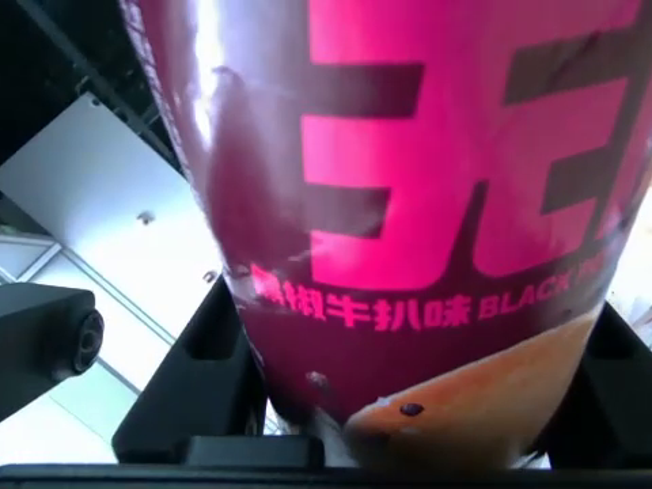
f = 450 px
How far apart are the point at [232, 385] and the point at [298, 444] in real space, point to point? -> ~1.9 centimeters
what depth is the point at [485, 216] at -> ~4.7 centimeters
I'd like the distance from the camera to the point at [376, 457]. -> ~7.3 centimeters
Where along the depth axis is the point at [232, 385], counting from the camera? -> ~7.8 centimeters
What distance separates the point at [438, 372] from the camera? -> ~6.0 centimeters
